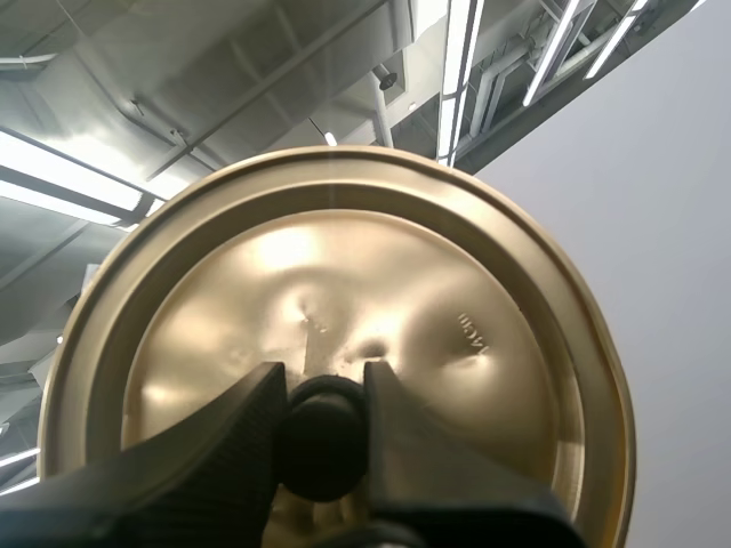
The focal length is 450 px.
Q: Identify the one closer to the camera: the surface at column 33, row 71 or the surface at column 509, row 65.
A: The surface at column 33, row 71.
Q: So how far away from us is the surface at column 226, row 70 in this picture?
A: Approx. 41.8 inches.
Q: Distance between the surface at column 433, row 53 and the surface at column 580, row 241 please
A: Approx. 56.1 inches.
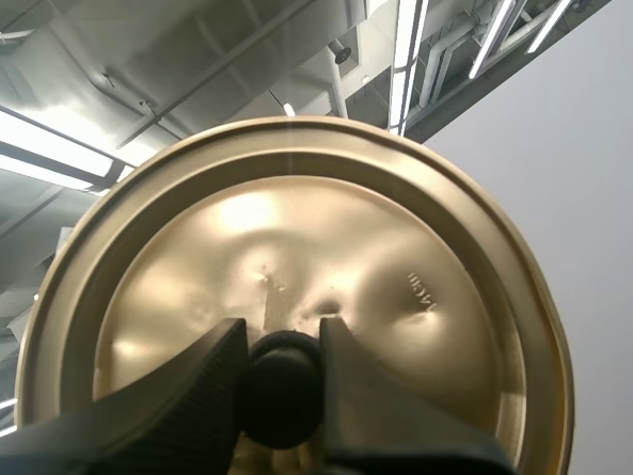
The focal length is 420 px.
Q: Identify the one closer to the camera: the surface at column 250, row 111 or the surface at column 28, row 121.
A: The surface at column 28, row 121.
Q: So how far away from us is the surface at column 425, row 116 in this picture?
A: Approx. 86.5 inches.
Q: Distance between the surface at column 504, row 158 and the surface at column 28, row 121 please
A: Approx. 35.8 inches.
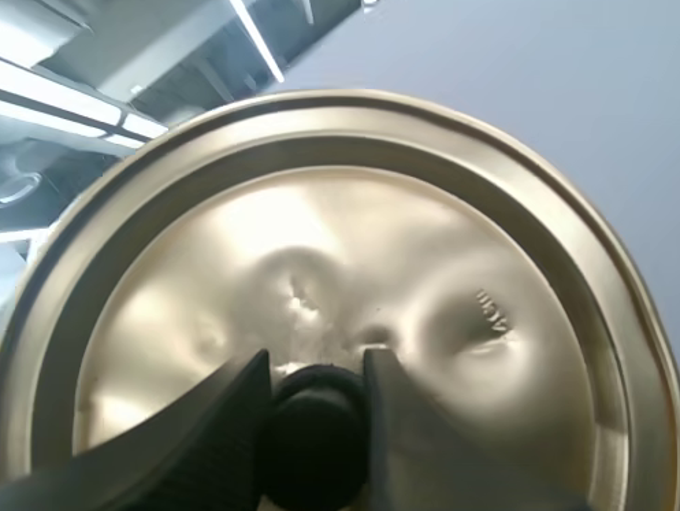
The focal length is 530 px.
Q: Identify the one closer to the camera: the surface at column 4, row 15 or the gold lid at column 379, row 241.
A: The gold lid at column 379, row 241.
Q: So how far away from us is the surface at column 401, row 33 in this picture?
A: Approx. 12.2 inches.
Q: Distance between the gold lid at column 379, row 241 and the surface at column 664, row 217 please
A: Approx. 8.3 inches.
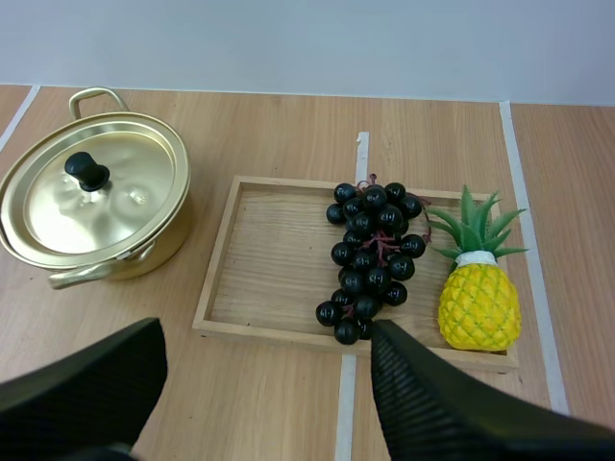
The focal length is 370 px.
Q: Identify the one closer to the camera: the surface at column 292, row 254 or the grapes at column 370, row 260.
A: The grapes at column 370, row 260.
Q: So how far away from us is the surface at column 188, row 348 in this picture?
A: Approx. 12.9 inches.
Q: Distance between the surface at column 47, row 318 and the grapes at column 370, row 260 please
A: Approx. 12.1 inches.
